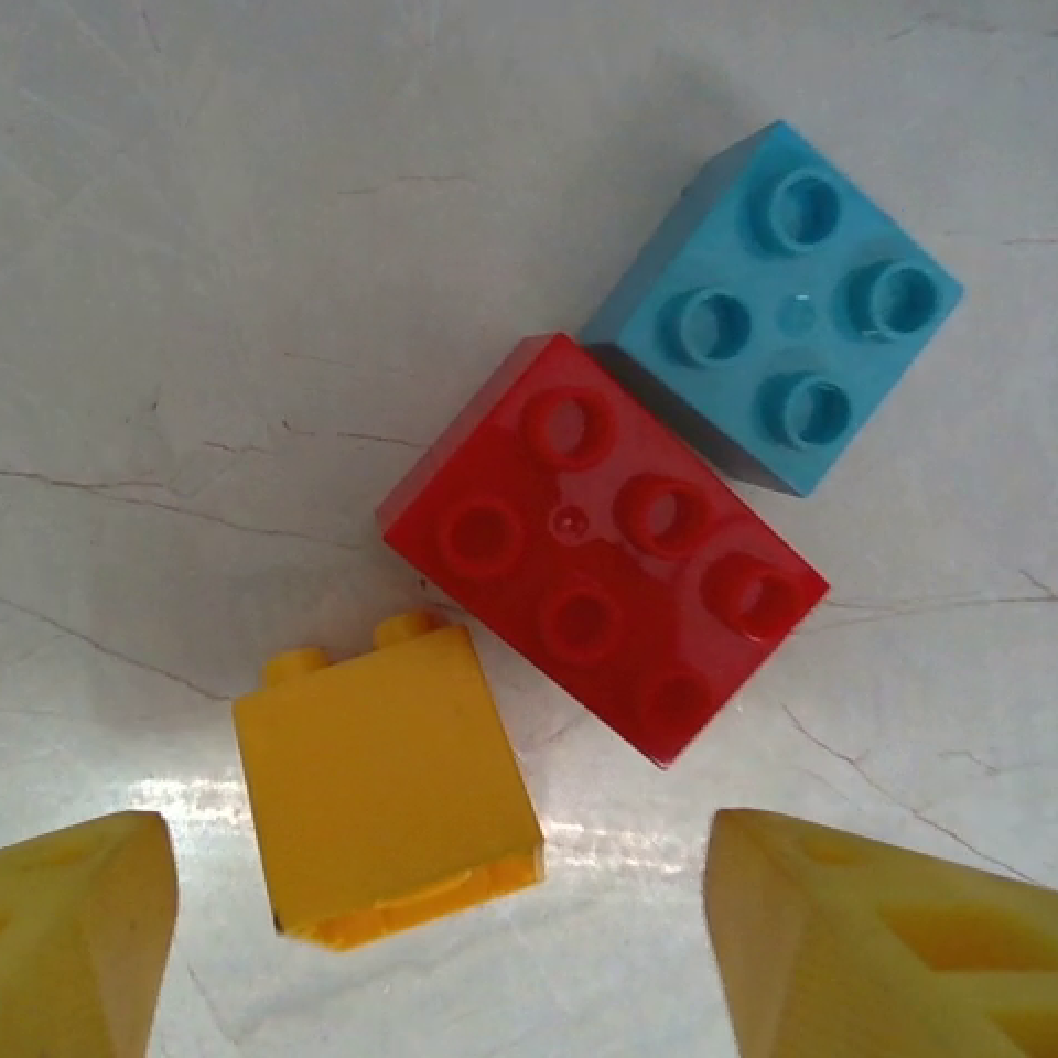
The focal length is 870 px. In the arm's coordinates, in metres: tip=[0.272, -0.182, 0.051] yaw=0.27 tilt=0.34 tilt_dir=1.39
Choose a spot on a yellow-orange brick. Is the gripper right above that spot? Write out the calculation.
Yellow-orange brick: pixel (389, 807)
Where the gripper would land: (432, 843)
Offset right in the picture ≈ -0.004 m
Offset up in the picture ≈ 0.002 m
Picture right, in the arm's axes = (cos(yaw), sin(yaw)) = (cos(0.27), sin(0.27)) = (0.964, 0.267)
Picture up, in the arm's axes = (-sin(yaw), cos(yaw)) = (-0.267, 0.964)
Move = offset right × picture right + offset up × picture up = -0.004 × (0.964, 0.267) + 0.002 × (-0.267, 0.964) = (-0.004, 0.001) m
Goal = tip + move = (0.272, -0.182) + (-0.004, 0.001) = (0.268, -0.181) m
Length of the move = √((-0.004)² + 0.001²) = 0.004 m
Lined up (within 0.02 m)? 0.004 < 0.02, so yes
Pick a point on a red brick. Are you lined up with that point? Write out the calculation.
Red brick: pixel (602, 547)
Where the gripper would land: (432, 843)
Offset right in the picture ≈ 0.022 m
Offset up in the picture ≈ 0.031 m
Picture right, in the arm's axes = (cos(yaw), sin(yaw)) = (cos(0.27), sin(0.27)) = (0.964, 0.267)
Picture up, in the arm's axes = (-sin(yaw), cos(yaw)) = (-0.267, 0.964)
Move = offset right × picture right + offset up × picture up = 0.022 × (0.964, 0.267) + 0.031 × (-0.267, 0.964) = (0.013, 0.036) m
Goal = tip + move = (0.272, -0.182) + (0.013, 0.036) = (0.285, -0.146) m
Length of the move = √(0.013² + 0.036²) = 0.038 m
Lined up (within 0.02 m)? 0.038 ≥ 0.02, so no
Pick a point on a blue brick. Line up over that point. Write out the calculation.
Blue brick: pixel (779, 305)
Where the gripper would land: (432, 843)
Offset right in the picture ≈ 0.042 m
Offset up in the picture ≈ 0.060 m
Picture right, in the arm's axes = (cos(yaw), sin(yaw)) = (cos(0.27), sin(0.27)) = (0.964, 0.267)
Picture up, in the arm's axes = (-sin(yaw), cos(yaw)) = (-0.267, 0.964)
Move = offset right × picture right + offset up × picture up = 0.042 × (0.964, 0.267) + 0.060 × (-0.267, 0.964) = (0.024, 0.069) m
Goal = tip + move = (0.272, -0.182) + (0.024, 0.069) = (0.296, -0.113) m
Length of the move = √(0.024² + 0.069²) = 0.073 m
Already lined up (within 0.02 m)? 0.073 ≥ 0.02, so no
